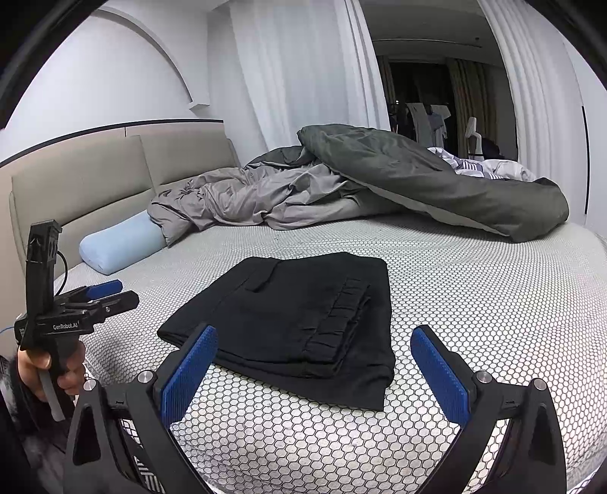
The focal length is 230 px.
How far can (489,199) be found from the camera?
0.437m

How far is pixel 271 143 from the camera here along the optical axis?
2.040 metres

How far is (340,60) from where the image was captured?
1461mm

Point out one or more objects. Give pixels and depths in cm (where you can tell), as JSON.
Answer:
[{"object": "beige headboard", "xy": [95, 182]}, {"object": "light blue bolster", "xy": [117, 247], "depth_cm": 67.3}]

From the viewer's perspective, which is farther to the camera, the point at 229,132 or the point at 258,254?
the point at 229,132

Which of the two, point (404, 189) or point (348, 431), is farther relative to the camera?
point (404, 189)

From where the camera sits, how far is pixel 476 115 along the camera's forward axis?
8.360 ft

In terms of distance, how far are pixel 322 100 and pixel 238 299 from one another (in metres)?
2.012

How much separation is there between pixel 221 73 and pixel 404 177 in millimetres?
2379

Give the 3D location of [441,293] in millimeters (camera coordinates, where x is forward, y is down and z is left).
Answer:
(338, 62, -219)

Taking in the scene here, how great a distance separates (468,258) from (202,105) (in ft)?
8.016

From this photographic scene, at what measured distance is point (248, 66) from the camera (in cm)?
165.8

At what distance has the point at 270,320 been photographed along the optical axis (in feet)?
0.916

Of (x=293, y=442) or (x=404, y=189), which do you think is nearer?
(x=293, y=442)

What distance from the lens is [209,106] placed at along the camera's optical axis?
6.259 feet

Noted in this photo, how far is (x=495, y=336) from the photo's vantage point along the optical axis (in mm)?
227

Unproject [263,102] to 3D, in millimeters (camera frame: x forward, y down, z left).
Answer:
(1843, -1463, 429)

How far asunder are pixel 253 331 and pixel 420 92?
4.283m
